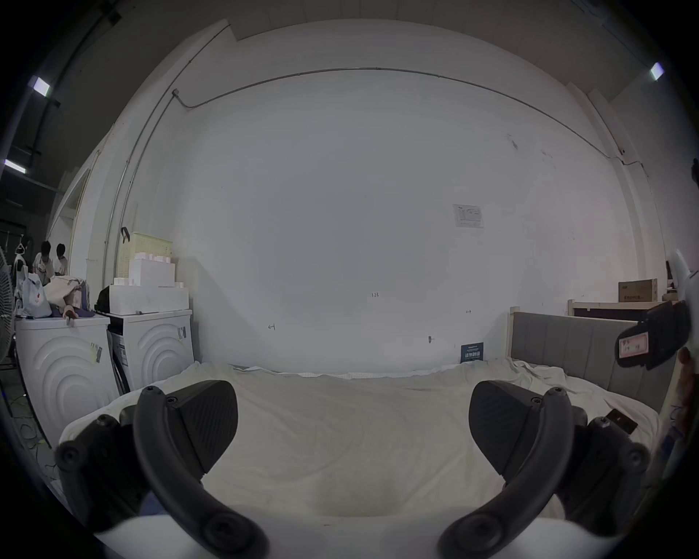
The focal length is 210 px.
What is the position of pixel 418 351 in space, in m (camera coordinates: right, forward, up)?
(0.414, 1.162, -0.429)

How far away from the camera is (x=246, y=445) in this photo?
1.405 feet

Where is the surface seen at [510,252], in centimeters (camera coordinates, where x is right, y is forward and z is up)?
(113.2, 117.5, 19.7)

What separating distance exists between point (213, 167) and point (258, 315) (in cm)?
129.0

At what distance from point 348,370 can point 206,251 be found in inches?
50.29

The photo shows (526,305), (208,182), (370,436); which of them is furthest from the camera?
(208,182)

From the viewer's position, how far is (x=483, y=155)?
1236mm

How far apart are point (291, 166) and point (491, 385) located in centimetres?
155.1

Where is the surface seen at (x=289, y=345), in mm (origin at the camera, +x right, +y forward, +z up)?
(-366, 1195, -404)

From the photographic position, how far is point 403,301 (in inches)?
46.85

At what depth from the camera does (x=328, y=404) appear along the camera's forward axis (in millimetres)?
726

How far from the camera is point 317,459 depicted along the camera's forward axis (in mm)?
418

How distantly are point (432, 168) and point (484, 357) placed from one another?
1339 millimetres

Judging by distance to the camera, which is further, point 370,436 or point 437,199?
point 437,199

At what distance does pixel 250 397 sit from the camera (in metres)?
0.72

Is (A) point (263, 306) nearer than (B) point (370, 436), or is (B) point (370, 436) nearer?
(B) point (370, 436)

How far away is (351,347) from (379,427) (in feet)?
2.04

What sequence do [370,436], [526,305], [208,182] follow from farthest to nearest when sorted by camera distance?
[208,182]
[526,305]
[370,436]

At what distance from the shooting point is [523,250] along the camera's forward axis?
1169mm

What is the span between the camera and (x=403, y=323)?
1.18 meters

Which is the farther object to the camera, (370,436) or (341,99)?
(341,99)

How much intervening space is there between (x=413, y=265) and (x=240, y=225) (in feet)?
3.85

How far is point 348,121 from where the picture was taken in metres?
1.29
